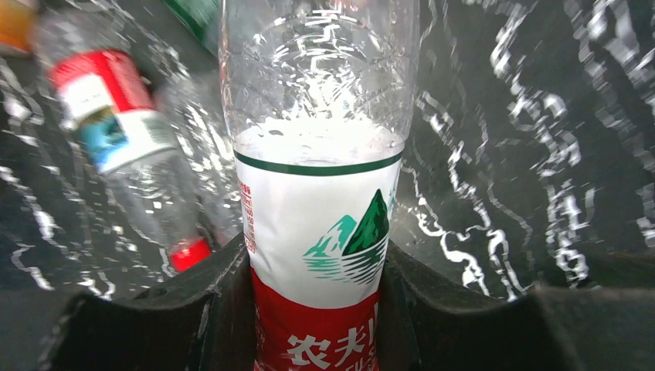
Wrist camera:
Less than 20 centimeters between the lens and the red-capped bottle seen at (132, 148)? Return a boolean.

false

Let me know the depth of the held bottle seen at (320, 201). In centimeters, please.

8.8 centimeters

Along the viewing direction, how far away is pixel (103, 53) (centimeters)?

26.0 centimeters

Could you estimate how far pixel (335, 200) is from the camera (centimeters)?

8.9 centimeters

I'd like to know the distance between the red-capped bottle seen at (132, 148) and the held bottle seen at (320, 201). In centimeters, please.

22.9 centimeters

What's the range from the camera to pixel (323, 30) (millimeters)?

83 millimeters

